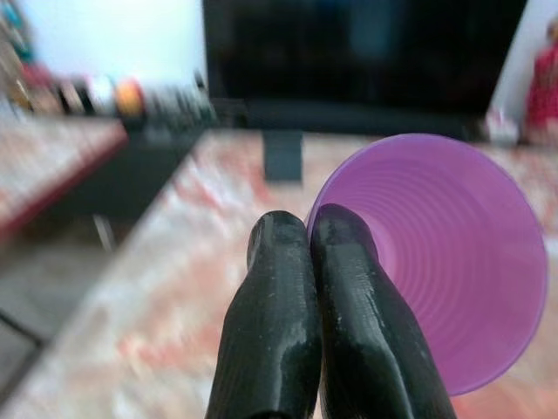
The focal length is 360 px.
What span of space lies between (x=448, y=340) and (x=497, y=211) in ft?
0.154

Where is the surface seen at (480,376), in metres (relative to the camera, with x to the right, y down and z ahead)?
(0.056, 0.046, 0.098)

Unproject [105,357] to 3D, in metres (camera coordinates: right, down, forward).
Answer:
(-0.160, 0.135, 0.322)

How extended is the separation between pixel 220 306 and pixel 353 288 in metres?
0.331

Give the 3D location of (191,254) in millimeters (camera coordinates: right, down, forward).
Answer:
(-112, 56, 450)

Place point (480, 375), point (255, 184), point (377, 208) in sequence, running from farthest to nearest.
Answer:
1. point (255, 184)
2. point (377, 208)
3. point (480, 375)

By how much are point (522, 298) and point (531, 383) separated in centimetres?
27.2

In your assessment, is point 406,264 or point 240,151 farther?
point 240,151

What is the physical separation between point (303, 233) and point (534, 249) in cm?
7.2

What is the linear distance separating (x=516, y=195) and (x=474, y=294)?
0.039 metres

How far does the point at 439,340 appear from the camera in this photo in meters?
0.124

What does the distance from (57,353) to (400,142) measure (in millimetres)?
361

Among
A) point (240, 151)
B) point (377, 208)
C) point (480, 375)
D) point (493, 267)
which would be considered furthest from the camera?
point (240, 151)

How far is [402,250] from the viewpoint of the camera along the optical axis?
15.7 centimetres

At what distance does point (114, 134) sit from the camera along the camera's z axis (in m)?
0.827

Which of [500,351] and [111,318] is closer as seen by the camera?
[500,351]

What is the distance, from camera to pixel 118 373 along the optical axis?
1.013 feet

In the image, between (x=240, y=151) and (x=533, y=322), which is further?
(x=240, y=151)

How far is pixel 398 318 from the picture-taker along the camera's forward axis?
6.1 centimetres

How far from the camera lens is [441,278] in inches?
5.50

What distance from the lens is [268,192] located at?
587mm

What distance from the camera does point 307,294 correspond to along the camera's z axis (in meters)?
0.064

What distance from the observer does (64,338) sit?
0.340 metres
